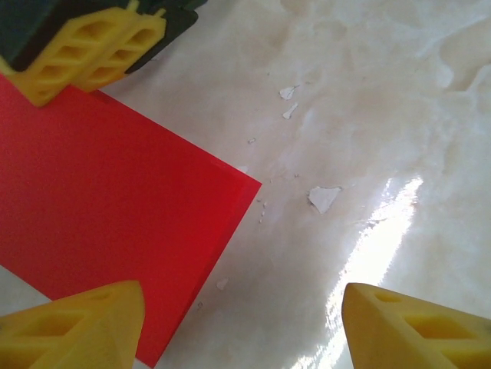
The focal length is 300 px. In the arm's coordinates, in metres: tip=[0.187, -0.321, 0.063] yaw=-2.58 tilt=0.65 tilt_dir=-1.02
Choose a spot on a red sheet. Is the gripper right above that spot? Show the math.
Red sheet: at (115, 207)
Spot straight below the gripper: (241, 280)
Gap right in the image ≈ -0.048 m
Gap up in the image ≈ 0.029 m
Image right, in the arm's axes = (cos(yaw), sin(yaw)) = (cos(-2.58), sin(-2.58)) = (-0.846, -0.533)
Image up, in the arm's axes = (-sin(yaw), cos(yaw)) = (0.533, -0.846)
Move = gap right × image right + gap up × image up = -0.048 × (-0.846, -0.533) + 0.029 × (0.533, -0.846) = (0.056, 0.001) m
Target = tip + move = (0.187, -0.321) + (0.056, 0.001) = (0.243, -0.320) m
Length of the move = √(0.056² + 0.001²) = 0.056 m
Lined up (within 0.02 m)? 0.056 ≥ 0.02, so no
